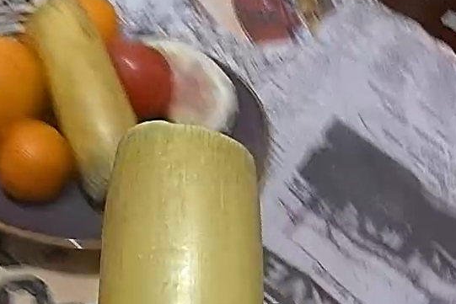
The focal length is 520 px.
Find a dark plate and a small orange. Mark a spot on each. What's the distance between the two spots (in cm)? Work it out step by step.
Dark plate: at (67, 221), depth ≈ 23.4 cm
Small orange: at (34, 164), depth ≈ 22.9 cm
Offset in the image plane ≈ 2.9 cm
Depth offset = 23.4 - 22.9 = 0.5 cm
Straight-line distance = sqrt(offset in the image plane^2 + depth offset^2) = sqrt(2.9^2 + 0.5^2) = 2.9 cm
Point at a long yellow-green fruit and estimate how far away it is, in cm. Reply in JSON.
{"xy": [179, 293], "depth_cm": 9.9}
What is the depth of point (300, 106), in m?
0.329
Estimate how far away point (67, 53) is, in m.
0.243
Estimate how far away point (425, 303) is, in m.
0.249
